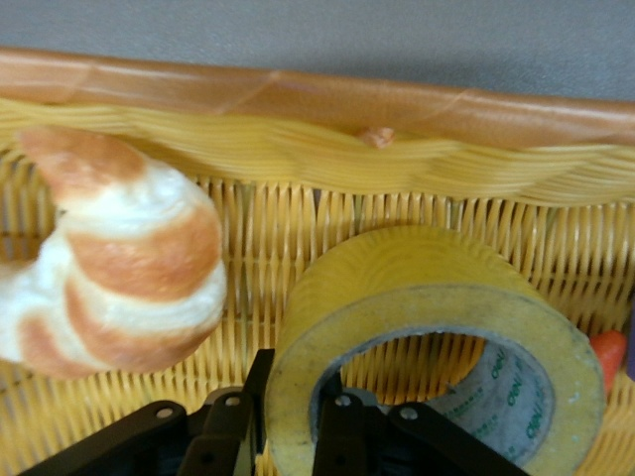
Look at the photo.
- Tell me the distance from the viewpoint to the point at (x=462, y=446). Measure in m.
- 0.097 m from the camera.
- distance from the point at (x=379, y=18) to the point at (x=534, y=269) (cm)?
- roughly 12.5 cm
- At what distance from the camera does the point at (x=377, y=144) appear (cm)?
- I'd estimate 10.4 cm.
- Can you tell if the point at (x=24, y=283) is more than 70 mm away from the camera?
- yes
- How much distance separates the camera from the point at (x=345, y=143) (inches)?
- 4.2 in from the camera.
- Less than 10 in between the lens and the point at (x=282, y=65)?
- yes
